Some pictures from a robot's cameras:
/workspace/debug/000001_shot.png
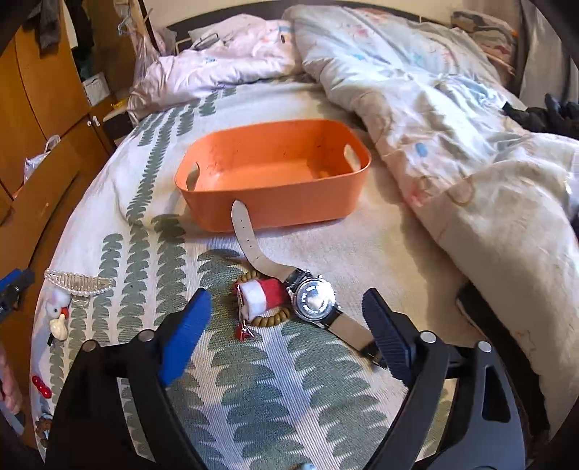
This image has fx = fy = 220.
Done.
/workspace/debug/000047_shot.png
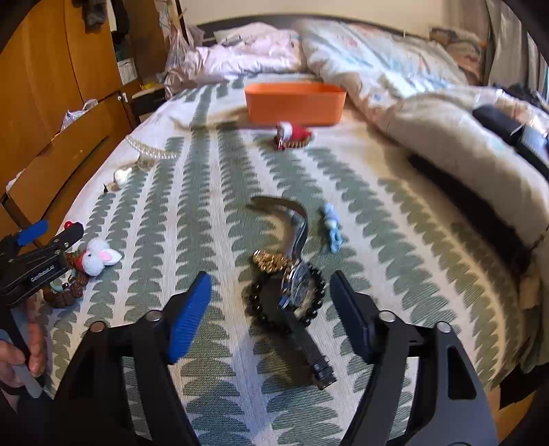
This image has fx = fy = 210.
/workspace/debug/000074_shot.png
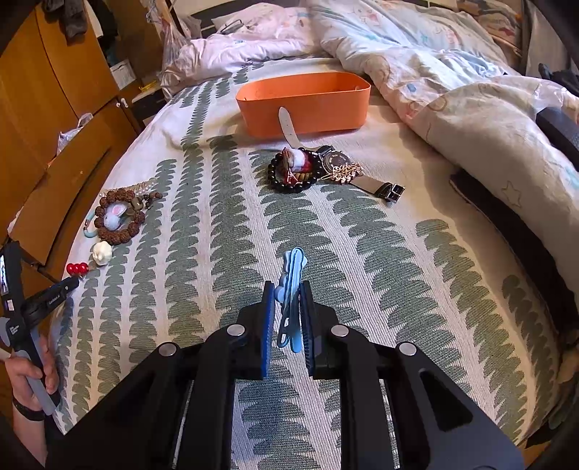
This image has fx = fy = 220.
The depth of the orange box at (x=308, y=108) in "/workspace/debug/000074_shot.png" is 266 millimetres.
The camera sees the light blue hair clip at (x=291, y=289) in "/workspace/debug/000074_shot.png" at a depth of 119 millimetres.
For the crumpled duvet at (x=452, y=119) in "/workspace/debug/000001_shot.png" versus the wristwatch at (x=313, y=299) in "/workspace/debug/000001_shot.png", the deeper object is the crumpled duvet.
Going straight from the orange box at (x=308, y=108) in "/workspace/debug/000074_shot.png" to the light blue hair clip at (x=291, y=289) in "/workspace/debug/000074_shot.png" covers 246 millimetres.
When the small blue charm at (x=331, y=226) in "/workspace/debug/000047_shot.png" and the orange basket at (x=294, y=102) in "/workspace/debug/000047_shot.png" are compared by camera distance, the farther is the orange basket.
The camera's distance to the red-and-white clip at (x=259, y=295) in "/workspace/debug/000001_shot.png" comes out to 165 millimetres.
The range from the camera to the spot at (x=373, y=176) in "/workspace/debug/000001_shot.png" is 281 millimetres.
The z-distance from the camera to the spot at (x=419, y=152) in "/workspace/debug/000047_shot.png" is 275 millimetres.
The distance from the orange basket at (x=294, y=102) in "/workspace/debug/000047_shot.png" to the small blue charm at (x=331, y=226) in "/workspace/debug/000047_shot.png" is 259 millimetres.
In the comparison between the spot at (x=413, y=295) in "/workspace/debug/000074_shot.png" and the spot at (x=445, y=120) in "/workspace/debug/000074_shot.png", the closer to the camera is the spot at (x=413, y=295) in "/workspace/debug/000074_shot.png".
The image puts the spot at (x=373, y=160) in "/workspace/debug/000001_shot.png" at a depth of 300 millimetres.
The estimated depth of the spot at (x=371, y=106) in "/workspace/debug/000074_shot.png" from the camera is 340 millimetres.
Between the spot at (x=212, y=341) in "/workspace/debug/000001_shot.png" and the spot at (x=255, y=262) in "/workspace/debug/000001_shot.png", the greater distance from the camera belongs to the spot at (x=255, y=262) in "/workspace/debug/000001_shot.png".
